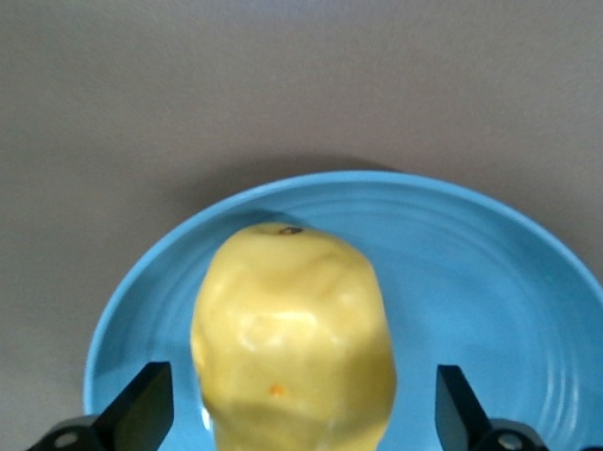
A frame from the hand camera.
Can you tell me how I should move the hand, sideways, vertically and forward or back, to get to the plate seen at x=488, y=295? Give it in centimeters. Answer: From the current fingertip position, the plate is reached by moving 6.6 centimetres right, 2.7 centimetres up and 0.9 centimetres forward.
